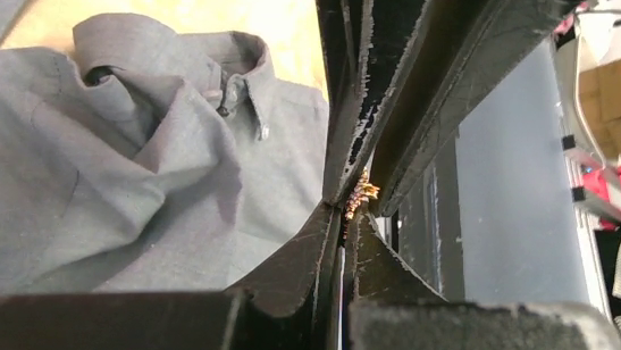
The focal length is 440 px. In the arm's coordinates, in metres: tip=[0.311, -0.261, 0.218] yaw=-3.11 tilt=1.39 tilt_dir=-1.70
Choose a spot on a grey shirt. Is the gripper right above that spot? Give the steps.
Grey shirt: at (149, 176)
Going straight down, the gripper lands at: (212, 253)
Gap right in the image ≈ -0.035 m
Gap up in the image ≈ 0.030 m
Image right, in the arm's axes = (cos(yaw), sin(yaw)) = (cos(-3.11), sin(-3.11)) = (-1.000, -0.032)
Image up, in the arm's axes = (-sin(yaw), cos(yaw)) = (0.032, -1.000)
Move = gap right * image right + gap up * image up = -0.035 * (-1.000, -0.032) + 0.030 * (0.032, -1.000) = (0.036, -0.029) m
Goal = tip + move = (0.311, -0.261) + (0.036, -0.029) = (0.347, -0.290) m
Distance to move = sqrt(0.036^2 + (-0.029)^2) = 0.046 m
Lined up (within 0.02 m)? 0.046 >= 0.02, so no
